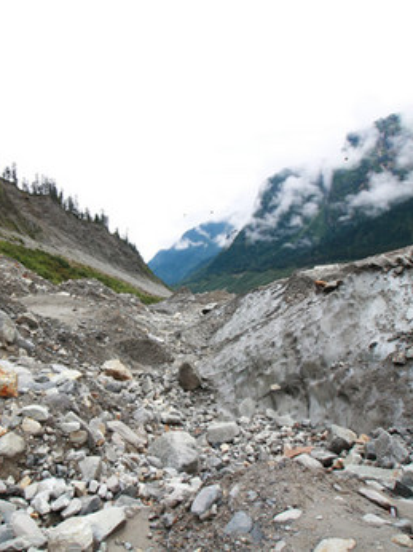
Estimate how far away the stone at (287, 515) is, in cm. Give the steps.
Endpoints: (272, 519), (302, 511)
True span ~ 30.6 cm
Apparent span = sqrt((302 - 272)**2 + (519 - 511)**2) = 31 px
Focal length ~ 360 px
Distance from the camera = focal length * true span / apparent span = 360 * 30.6 / 31 = 355.4 cm
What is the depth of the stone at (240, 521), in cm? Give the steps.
Endpoints: (224, 527), (252, 527)
True span ~ 28.0 cm
Apparent span = 252 - 224 = 28 px
Distance from the camera = focal length * true span / apparent span = 360 * 28.0 / 28 = 360.0 cm
